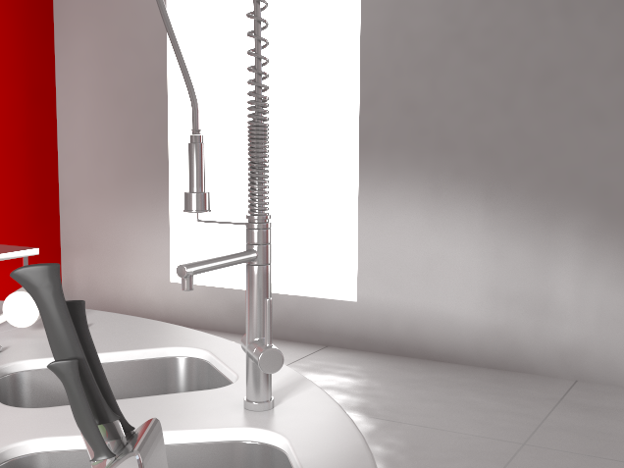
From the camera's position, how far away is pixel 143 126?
19.3 feet

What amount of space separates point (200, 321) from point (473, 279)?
1924mm

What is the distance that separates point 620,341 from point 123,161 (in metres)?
3.42

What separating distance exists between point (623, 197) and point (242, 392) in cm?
350

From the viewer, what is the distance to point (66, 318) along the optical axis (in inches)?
29.1

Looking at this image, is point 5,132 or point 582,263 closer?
point 582,263

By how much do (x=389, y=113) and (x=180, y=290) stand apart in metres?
1.92

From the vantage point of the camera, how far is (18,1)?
587 cm

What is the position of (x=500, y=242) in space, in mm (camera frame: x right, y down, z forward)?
(1039, 49, 4815)

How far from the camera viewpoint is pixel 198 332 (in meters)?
1.92

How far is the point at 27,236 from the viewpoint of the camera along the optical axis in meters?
6.07

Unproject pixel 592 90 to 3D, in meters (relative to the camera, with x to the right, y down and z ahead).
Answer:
(1.44, -0.74, 4.51)

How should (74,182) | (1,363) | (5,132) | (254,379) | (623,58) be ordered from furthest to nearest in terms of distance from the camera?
(74,182) > (5,132) > (623,58) > (1,363) > (254,379)

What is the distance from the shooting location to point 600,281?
458 centimetres

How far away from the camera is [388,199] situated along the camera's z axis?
510 centimetres

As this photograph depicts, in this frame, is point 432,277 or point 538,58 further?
point 432,277

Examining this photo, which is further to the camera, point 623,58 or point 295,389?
point 623,58

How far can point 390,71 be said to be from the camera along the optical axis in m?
5.01

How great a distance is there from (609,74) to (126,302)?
3.53m

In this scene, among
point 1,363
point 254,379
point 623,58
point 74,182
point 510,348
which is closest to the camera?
point 254,379

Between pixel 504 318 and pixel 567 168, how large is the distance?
0.89 metres

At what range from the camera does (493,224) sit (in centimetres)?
482

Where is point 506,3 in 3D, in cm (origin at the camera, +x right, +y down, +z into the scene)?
(104, -123, 467)
